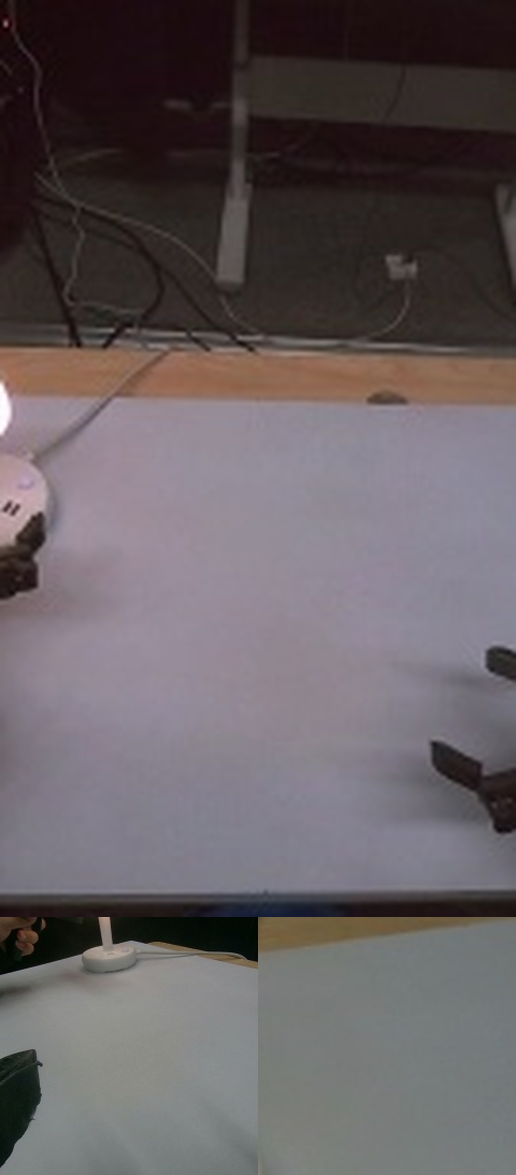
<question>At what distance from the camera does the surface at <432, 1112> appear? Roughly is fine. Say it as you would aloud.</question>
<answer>Two hundred seventy millimetres</answer>
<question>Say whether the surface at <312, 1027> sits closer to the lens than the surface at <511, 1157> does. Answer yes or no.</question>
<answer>No</answer>
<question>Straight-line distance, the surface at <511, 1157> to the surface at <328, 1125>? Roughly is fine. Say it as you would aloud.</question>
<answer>Seventy-five millimetres</answer>
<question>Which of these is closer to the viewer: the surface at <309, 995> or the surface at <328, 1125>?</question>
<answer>The surface at <328, 1125></answer>
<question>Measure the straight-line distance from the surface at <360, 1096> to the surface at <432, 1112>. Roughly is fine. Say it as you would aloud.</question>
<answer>Thirty-two millimetres</answer>
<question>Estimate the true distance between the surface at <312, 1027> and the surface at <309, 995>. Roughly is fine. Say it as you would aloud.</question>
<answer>Twenty-nine millimetres</answer>
